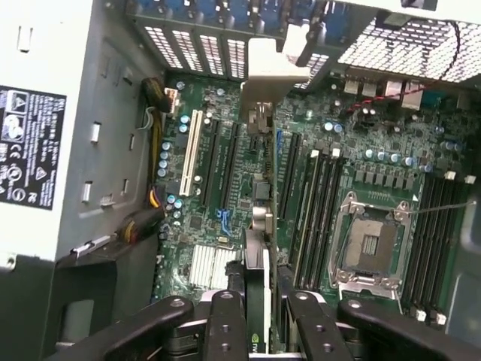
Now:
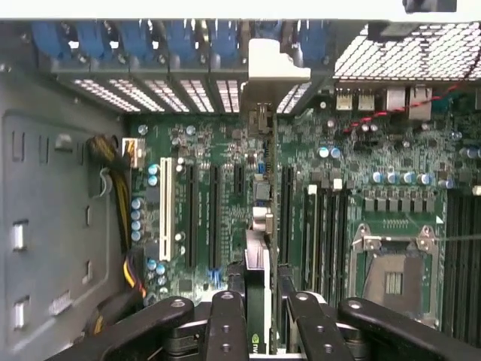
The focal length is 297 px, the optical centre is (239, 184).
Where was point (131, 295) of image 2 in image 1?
[156, 212]
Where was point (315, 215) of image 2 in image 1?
[313, 176]
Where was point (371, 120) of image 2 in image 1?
[371, 105]
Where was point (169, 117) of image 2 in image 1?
[204, 78]
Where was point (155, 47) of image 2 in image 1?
[217, 10]
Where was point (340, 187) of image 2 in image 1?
[337, 156]
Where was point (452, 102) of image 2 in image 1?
[440, 101]
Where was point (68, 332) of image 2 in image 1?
[107, 227]
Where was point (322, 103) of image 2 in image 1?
[333, 85]
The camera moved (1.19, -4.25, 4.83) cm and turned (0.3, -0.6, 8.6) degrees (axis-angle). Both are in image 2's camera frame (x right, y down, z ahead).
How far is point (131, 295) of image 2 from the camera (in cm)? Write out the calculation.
In image 1: (156, 212)
Lens distortion: small
Corrected for the turn = (156, 212) rotated by (-0.3, 0.6, -8.6) degrees = (165, 225)
Disparity in y = 225 − 295 = -70 px
Pixels from centre = 225 − 184 = 41 px
Depth = (focal length × move down − pixels from centre × move ahead) ÷ disparity = (297 × (-4.25) − 41 × 4.83) ÷ (-70) = (-1262.25 − 198.03) ÷ (-70) = -1460.28 ÷ (-70) = 20.9 cm
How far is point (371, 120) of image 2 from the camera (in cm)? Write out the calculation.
In image 1: (371, 105)
Lens distortion: small
Corrected for the turn = (371, 105) rotated by (-0.3, 0.6, -8.6) degrees = (361, 87)
Disparity in y = 87 − 120 = -33 px
Pixels from centre = 87 − 184 = -97 px
Depth = (focal length × move down − pixels from centre × move ahead) ÷ disparity = (297 × (-4.25) − (-97) × 4.83) ÷ (-33) = (-1262.25 − (-468.51)) ÷ (-33) = -793.74 ÷ (-33) = 24.1 cm
